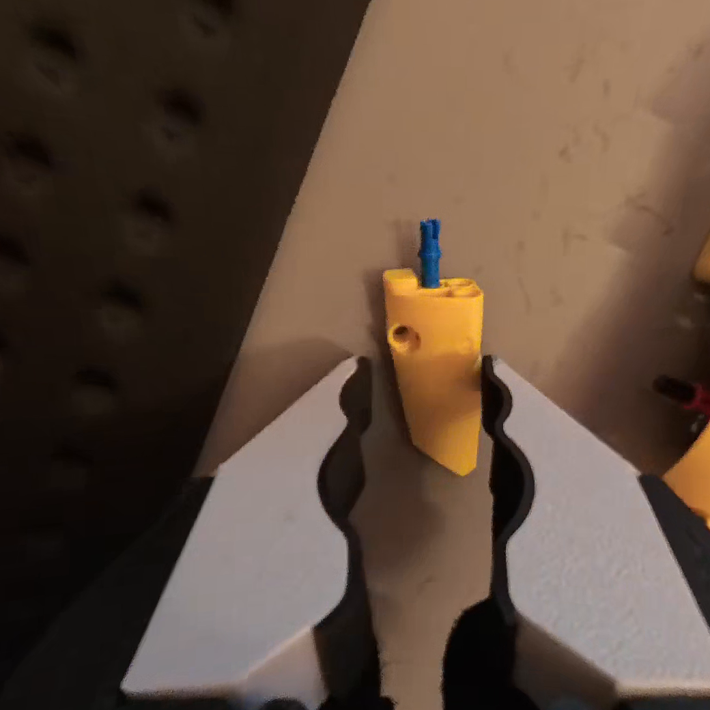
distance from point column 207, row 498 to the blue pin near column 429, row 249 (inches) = 3.1
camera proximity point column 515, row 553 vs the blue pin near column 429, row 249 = point column 515, row 553
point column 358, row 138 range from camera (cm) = 14.5
